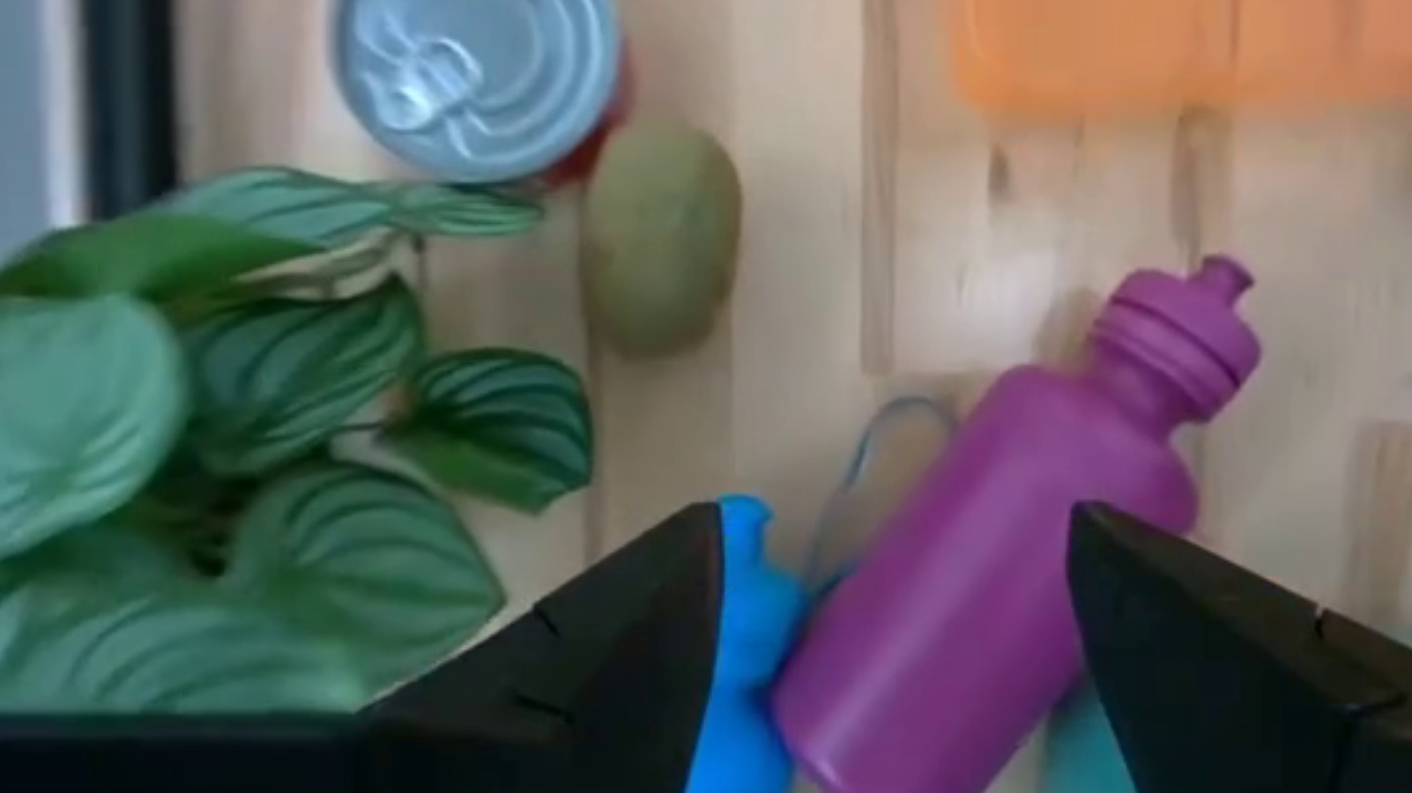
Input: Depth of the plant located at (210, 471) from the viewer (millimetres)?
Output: roughly 184 millimetres
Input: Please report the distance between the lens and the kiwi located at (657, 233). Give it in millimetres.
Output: roughly 248 millimetres
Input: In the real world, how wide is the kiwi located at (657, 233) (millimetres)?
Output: roughly 46 millimetres
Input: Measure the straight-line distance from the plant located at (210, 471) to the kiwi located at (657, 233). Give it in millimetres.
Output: roughly 123 millimetres
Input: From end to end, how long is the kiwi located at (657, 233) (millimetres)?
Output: roughly 71 millimetres
